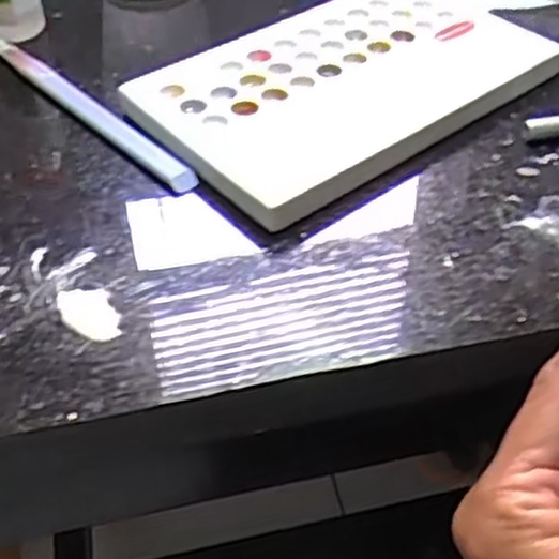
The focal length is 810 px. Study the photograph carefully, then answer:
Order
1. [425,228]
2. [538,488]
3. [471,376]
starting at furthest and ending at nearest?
[425,228], [471,376], [538,488]

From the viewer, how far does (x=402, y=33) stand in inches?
12.94

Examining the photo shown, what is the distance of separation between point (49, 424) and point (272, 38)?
186 millimetres

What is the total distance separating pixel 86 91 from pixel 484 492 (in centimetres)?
21.1

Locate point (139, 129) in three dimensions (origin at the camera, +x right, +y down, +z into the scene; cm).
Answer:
(-5.1, -5.5, 29.4)

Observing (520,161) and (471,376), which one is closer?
(471,376)

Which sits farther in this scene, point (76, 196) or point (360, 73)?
point (360, 73)

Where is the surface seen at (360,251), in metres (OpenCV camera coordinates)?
(0.026, -0.009, 0.254)

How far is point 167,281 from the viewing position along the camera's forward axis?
0.245m

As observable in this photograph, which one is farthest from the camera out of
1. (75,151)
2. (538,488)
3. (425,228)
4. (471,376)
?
(75,151)

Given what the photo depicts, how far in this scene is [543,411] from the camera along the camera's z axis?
0.217 metres

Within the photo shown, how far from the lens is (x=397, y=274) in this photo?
247mm

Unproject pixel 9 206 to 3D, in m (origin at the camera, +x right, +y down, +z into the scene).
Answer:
(-0.090, -0.025, 0.271)

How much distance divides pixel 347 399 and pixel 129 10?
240 millimetres

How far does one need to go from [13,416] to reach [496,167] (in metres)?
0.177

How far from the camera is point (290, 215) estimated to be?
259 millimetres

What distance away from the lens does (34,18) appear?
35.2 centimetres

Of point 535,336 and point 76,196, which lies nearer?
point 535,336

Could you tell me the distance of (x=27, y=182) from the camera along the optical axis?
282mm

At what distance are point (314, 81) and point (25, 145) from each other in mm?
110

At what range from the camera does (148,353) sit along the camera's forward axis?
22.5cm

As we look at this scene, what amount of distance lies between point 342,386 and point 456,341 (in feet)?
0.114

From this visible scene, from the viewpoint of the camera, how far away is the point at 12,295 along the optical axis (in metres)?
0.242
